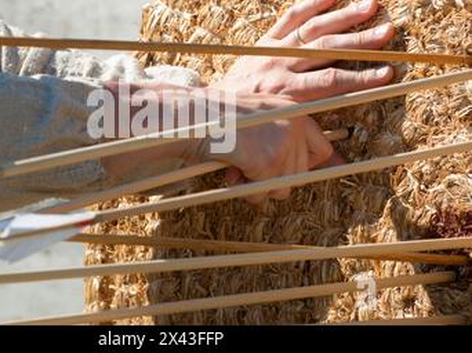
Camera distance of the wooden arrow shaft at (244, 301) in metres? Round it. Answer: About 2.0 metres
